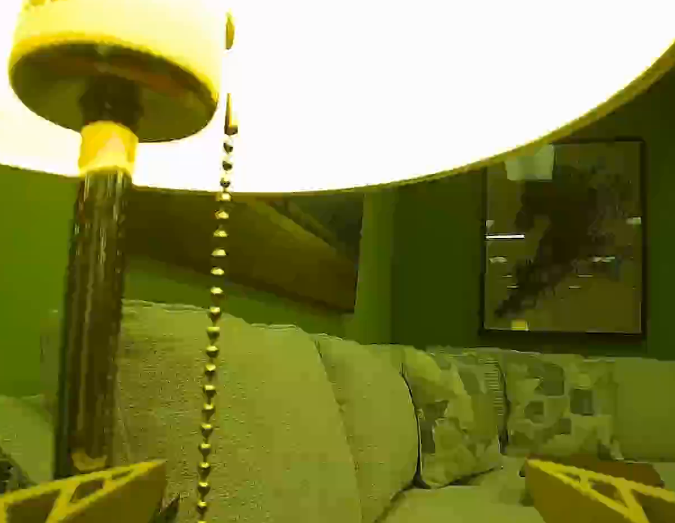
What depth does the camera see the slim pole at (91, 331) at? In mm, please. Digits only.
106
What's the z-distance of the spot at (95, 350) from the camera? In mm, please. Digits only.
106
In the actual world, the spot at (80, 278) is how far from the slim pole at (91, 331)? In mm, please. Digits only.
11
